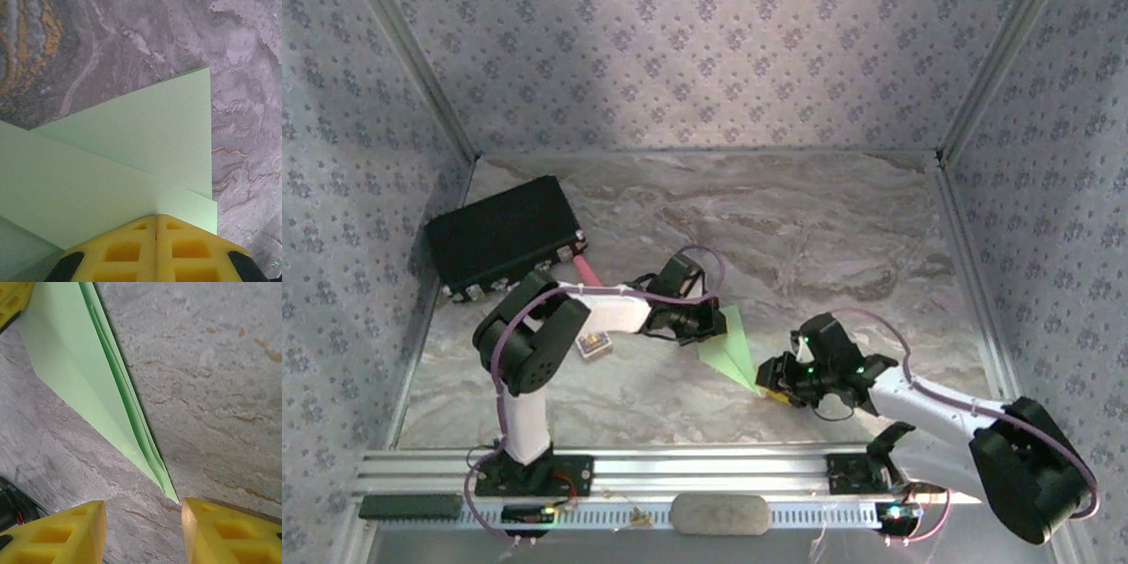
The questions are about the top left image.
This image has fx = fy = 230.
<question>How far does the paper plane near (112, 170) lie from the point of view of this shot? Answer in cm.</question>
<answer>approx. 7.0 cm</answer>
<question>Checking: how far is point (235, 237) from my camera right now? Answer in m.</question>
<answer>approx. 0.159 m</answer>
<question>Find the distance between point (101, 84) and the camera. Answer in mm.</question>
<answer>approx. 62 mm</answer>
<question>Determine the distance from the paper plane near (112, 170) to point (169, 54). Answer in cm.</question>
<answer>approx. 4.1 cm</answer>
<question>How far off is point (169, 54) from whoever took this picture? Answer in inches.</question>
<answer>approx. 2.9 in</answer>
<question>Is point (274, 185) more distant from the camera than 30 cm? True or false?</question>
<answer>false</answer>
